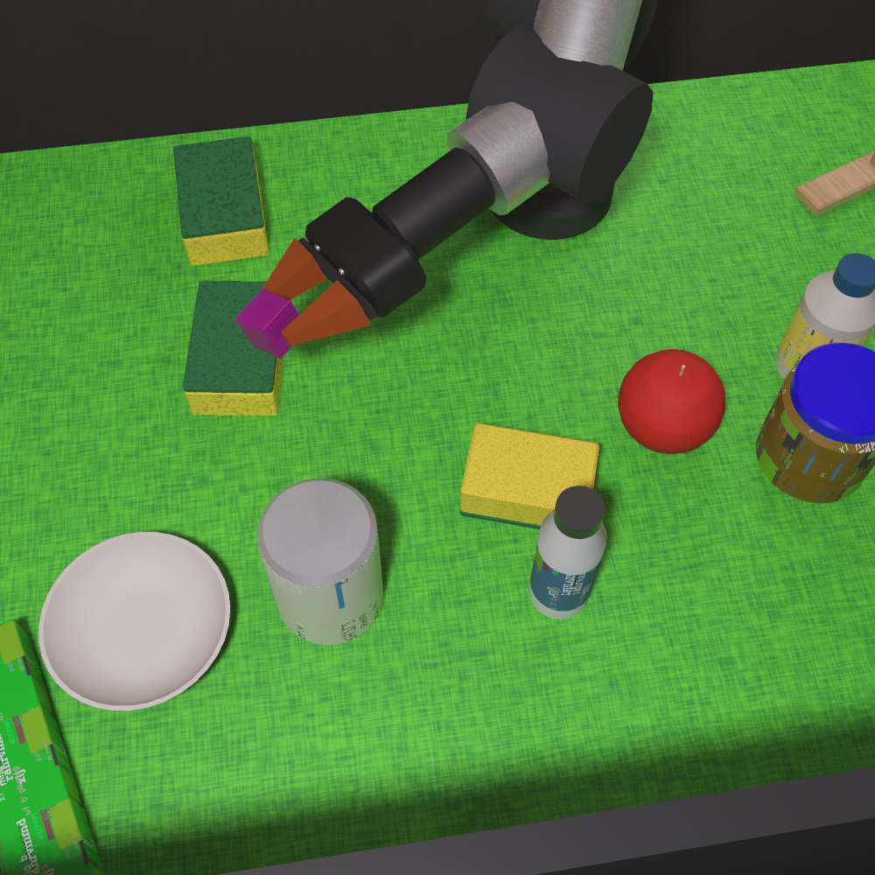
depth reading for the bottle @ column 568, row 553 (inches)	26.8
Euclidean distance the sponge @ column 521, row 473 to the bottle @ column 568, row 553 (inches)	4.4
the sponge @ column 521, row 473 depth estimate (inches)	30.7
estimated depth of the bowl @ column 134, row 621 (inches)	29.8
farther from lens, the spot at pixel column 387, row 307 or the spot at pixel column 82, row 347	spot at pixel column 82, row 347
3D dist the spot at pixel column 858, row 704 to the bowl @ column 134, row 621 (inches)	19.4
